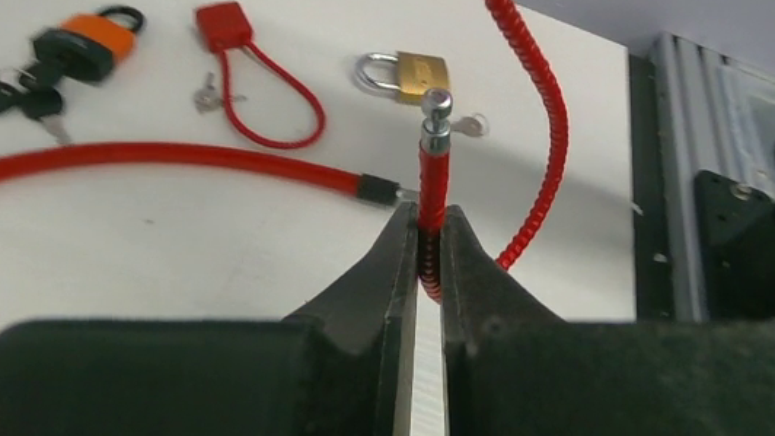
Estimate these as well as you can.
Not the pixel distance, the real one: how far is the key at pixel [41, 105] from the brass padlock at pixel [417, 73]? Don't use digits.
Twenty-four centimetres.

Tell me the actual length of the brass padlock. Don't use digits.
Seven centimetres.

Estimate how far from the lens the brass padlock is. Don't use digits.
Forty-four centimetres.

